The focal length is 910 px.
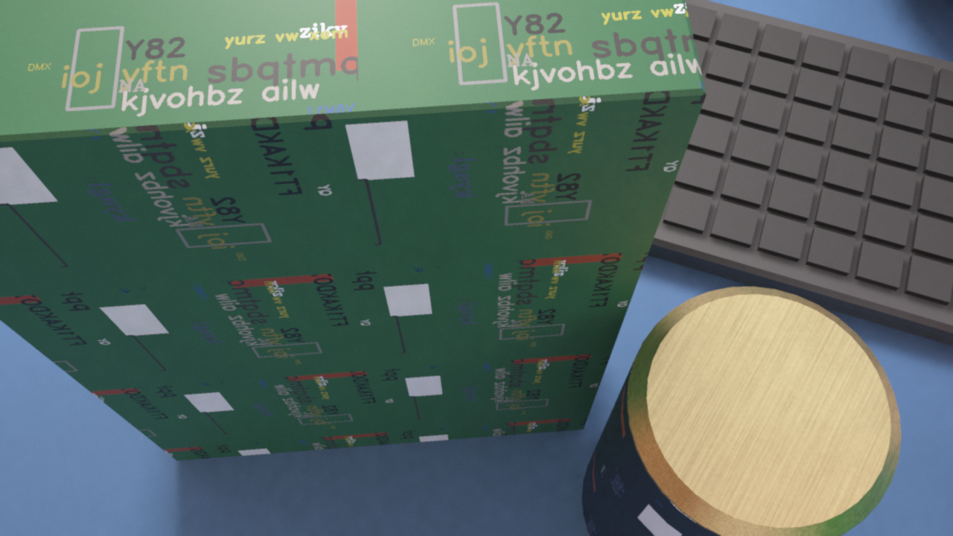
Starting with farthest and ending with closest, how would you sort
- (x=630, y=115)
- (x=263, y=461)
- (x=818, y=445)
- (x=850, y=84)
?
1. (x=850, y=84)
2. (x=263, y=461)
3. (x=818, y=445)
4. (x=630, y=115)

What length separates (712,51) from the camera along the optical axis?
0.40m

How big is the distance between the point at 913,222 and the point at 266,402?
0.26 meters

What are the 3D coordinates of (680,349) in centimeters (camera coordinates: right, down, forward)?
(5.1, 2.0, 22.4)

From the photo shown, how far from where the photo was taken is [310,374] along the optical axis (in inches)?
10.34

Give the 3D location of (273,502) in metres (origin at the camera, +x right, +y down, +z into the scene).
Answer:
(-0.074, 0.085, 0.329)

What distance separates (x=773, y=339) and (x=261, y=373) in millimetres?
139

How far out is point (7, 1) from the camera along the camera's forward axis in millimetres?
162

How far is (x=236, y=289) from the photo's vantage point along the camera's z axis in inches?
8.16

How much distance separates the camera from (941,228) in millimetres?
357

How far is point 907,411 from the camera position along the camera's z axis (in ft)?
1.12

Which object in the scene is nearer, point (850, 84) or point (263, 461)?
point (263, 461)

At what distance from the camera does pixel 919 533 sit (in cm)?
32.3

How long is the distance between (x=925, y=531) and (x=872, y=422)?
138mm

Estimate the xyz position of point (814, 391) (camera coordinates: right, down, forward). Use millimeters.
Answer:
(82, 30, 219)

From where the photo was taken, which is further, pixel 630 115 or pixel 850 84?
pixel 850 84

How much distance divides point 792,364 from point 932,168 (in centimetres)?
19.3

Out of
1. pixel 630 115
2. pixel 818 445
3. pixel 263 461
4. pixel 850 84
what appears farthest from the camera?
pixel 850 84

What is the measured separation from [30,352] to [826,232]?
31.5cm

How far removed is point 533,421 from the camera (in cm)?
32.5

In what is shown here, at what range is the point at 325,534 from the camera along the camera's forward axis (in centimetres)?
32.4

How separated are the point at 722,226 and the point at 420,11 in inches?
8.93
